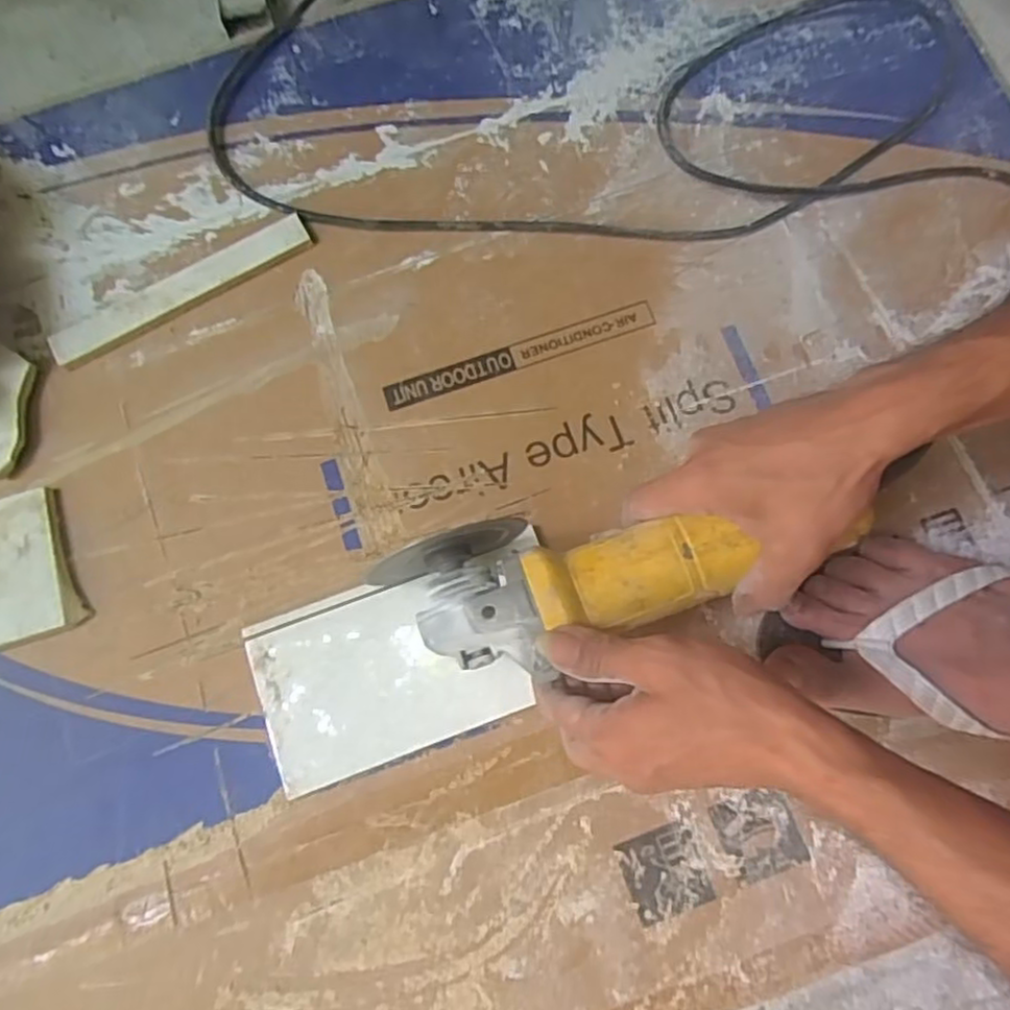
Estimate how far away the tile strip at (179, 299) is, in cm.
52.9
